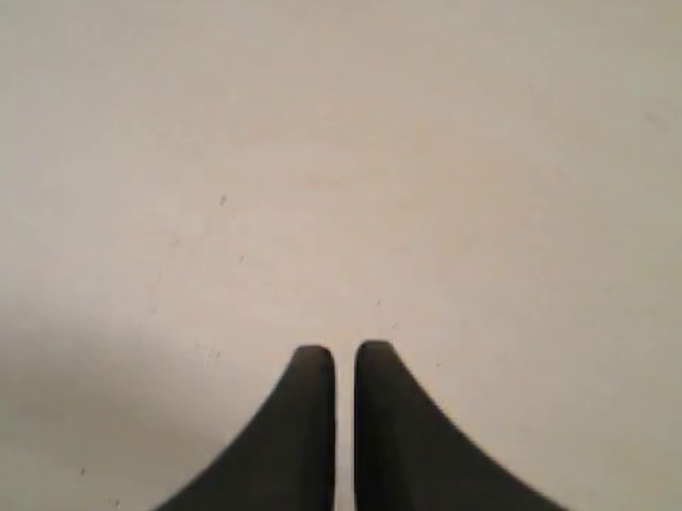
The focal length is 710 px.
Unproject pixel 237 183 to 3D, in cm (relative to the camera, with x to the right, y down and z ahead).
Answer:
(-4.1, -2.8, 27.9)

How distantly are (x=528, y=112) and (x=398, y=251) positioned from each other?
9.4 cm

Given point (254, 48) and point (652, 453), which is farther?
point (652, 453)

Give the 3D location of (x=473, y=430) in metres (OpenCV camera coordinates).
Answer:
(0.056, 0.073, 0.307)

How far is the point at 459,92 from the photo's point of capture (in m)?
0.320

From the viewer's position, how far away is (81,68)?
0.259m

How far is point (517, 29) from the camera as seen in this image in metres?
0.334

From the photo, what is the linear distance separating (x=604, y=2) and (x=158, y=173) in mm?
234

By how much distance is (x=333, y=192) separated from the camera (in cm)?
29.3

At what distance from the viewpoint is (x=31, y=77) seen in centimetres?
25.3

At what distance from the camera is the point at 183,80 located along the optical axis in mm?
274

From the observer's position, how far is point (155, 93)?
0.883 feet

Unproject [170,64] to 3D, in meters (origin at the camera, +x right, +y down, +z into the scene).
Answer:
(-0.066, -0.074, 0.272)

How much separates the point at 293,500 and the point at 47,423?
20.3 cm

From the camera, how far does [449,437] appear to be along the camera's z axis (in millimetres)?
86

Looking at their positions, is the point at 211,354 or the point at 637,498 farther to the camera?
the point at 637,498

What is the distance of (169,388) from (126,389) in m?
0.015

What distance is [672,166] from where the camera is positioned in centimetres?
35.7

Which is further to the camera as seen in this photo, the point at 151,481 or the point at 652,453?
the point at 652,453

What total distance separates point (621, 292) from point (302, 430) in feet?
0.940

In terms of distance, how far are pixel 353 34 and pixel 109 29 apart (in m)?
0.101
